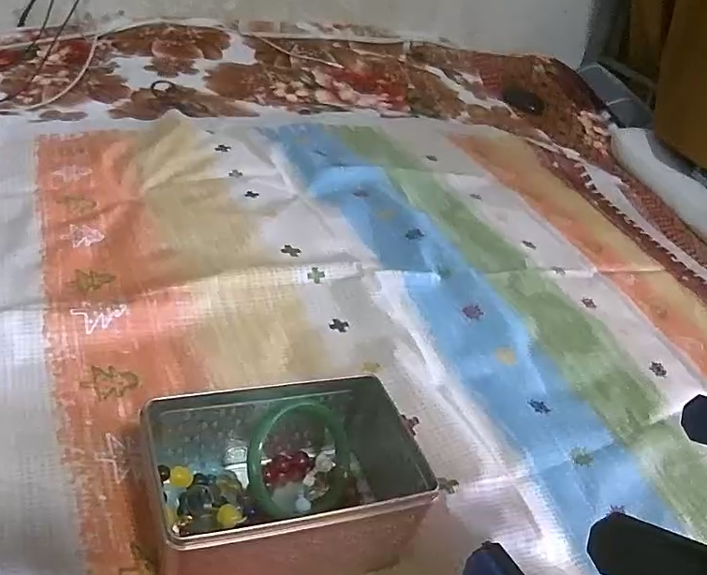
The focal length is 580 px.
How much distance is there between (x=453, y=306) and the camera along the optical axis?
54.1 cm

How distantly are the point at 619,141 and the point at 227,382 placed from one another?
109.2 centimetres

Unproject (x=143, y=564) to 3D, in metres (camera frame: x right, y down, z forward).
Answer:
(-0.109, 0.147, 0.265)

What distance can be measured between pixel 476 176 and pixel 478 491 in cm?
58.9

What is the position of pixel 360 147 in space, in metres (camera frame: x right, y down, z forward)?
(0.015, -0.204, 0.824)

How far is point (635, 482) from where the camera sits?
410 millimetres

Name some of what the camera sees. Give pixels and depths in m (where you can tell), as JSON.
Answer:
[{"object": "green bangle", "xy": [283, 464]}, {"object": "tin", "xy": [295, 557], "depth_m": 0.257}]

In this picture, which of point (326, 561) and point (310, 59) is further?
point (310, 59)

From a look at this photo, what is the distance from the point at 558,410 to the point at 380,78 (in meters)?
0.793

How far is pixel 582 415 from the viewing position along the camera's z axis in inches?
18.29

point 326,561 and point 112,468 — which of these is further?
point 112,468

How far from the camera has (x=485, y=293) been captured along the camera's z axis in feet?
1.863

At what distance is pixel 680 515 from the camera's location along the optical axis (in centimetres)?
39.2

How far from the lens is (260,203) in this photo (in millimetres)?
613

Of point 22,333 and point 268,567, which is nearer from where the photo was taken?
point 268,567

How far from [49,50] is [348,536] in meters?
0.996

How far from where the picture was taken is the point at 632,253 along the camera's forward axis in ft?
2.628

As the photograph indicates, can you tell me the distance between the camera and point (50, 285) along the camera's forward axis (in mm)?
438
